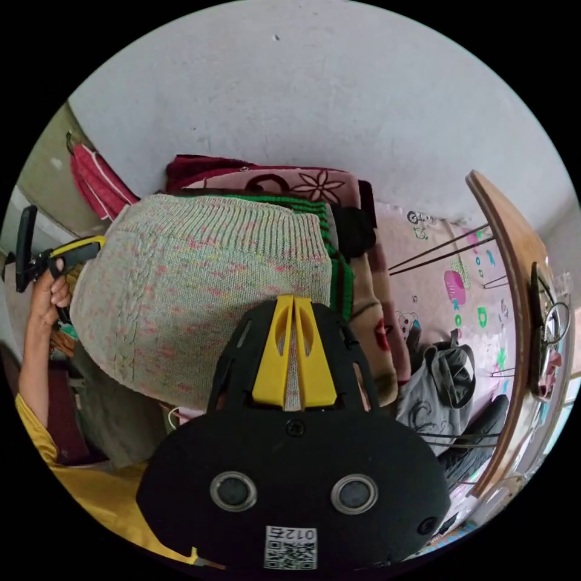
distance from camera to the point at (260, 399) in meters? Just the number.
0.058
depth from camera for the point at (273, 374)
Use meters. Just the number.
0.068
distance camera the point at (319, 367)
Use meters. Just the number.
0.070
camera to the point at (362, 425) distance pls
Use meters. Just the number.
0.043
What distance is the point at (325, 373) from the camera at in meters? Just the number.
0.068
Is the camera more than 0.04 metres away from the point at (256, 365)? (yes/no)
yes
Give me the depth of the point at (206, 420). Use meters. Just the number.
0.044
